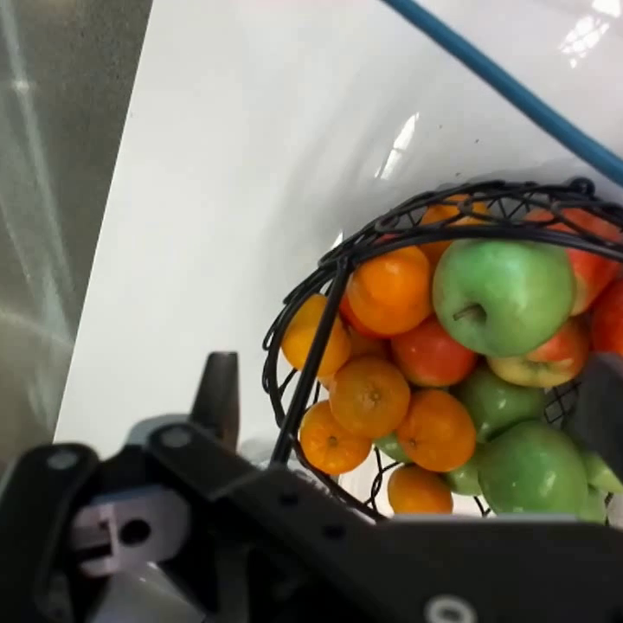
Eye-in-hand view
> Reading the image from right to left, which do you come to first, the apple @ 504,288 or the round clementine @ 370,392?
the apple
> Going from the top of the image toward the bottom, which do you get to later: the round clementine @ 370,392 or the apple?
the round clementine
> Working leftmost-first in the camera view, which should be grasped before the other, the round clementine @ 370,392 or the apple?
the round clementine
